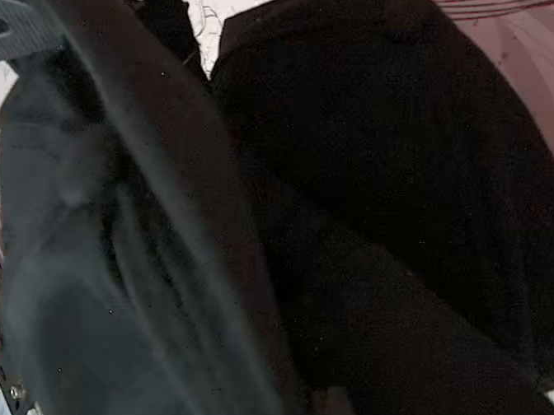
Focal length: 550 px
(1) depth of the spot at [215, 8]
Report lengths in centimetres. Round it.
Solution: 33 centimetres
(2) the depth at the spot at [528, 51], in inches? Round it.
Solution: 8 inches
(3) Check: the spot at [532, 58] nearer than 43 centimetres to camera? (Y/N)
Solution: Y
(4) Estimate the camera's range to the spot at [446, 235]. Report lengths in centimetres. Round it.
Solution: 18 centimetres
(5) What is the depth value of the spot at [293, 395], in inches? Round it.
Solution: 3 inches
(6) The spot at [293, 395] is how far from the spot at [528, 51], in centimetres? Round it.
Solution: 17 centimetres
